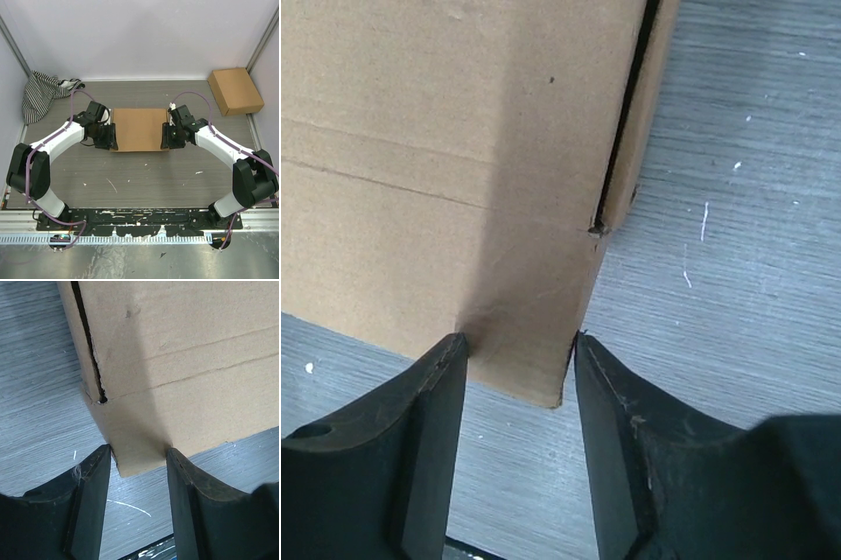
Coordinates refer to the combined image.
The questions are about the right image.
The straight-line distance between the spot at pixel x=469, y=461 and the box at x=390, y=152 is twenty-two centimetres.
Taking depth into account, the spot at pixel x=322, y=168 and the spot at pixel x=509, y=348 are eight centimetres apart.
Of the box at x=390, y=152 and the spot at pixel x=469, y=461, the more distant from the viewpoint is the spot at pixel x=469, y=461.
